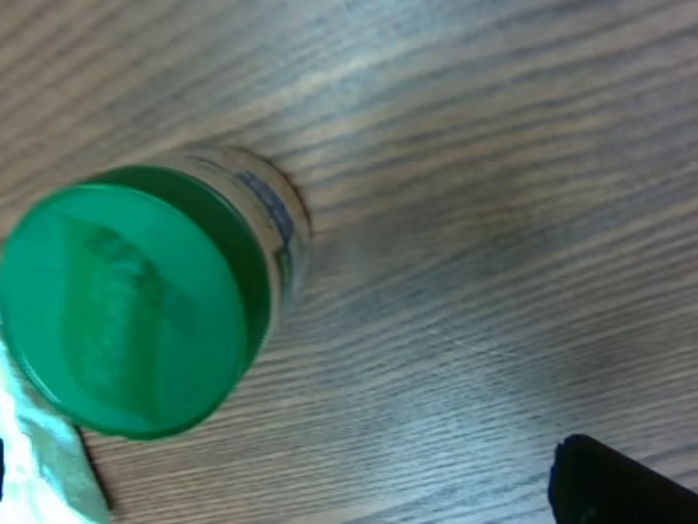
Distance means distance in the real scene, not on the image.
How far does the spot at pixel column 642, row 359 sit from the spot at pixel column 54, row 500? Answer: about 9.0 in
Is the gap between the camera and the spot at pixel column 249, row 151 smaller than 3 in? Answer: no
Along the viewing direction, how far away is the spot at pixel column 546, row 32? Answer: about 7.1 in
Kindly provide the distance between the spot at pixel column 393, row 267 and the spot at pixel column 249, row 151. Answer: about 2.6 in
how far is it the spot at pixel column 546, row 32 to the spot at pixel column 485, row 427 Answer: about 5.3 in
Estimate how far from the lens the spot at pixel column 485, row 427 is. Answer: about 8.6 in
